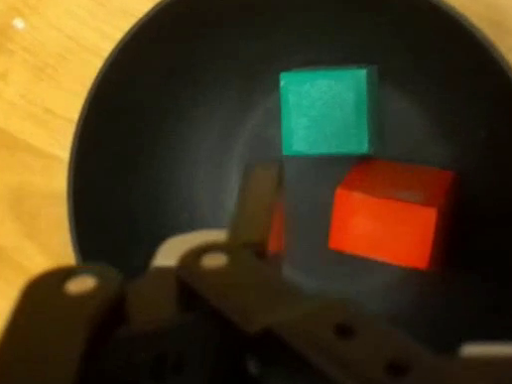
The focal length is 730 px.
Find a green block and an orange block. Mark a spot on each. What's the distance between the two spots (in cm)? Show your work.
Green block: at (325, 113), depth ≈ 27.2 cm
Orange block: at (386, 227), depth ≈ 25.6 cm
Gap in the image plane ≈ 4.6 cm
Depth gap = 27.2 - 25.6 = 1.6 cm
Distance = √(gap in the image plane² + depth gap²) = √(4.6² + 1.6²) = 4.9 cm
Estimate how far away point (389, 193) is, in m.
0.259
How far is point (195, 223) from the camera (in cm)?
30.6
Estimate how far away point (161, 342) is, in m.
0.111
